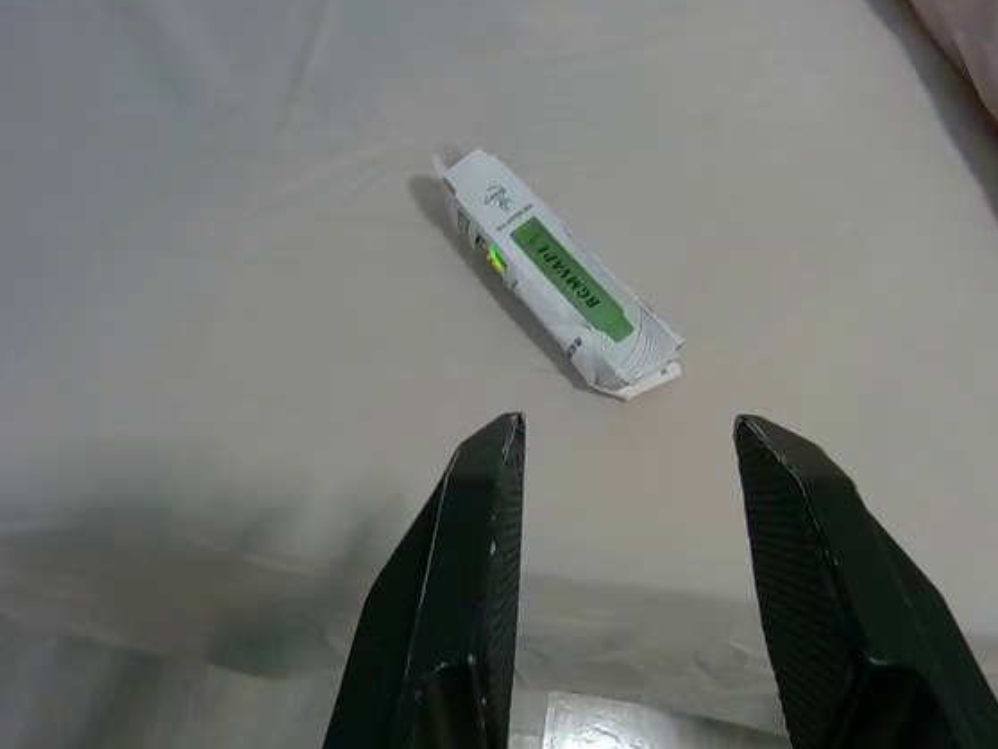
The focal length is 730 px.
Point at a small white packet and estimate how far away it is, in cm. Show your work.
Location: (621, 349)
Edges: (523, 301), (579, 243)
Apparent size = √((579 - 523)² + (301 - 243)²) = 81 px
Real size ≈ 3.8 cm
Depth = focal length · real size / apparent size = 730 · 3.8 / 81 = 34.2 cm
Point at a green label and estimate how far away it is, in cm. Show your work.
Location: (546, 252)
Edges: (521, 226), (625, 337)
Apparent size = √((625 - 521)² + (337 - 226)²) = 152 px
Real size ≈ 7.3 cm
Depth = focal length · real size / apparent size = 730 · 7.3 / 152 = 35.1 cm
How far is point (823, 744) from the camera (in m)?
0.075
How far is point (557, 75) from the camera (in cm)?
44.3
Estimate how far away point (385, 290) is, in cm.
36.4
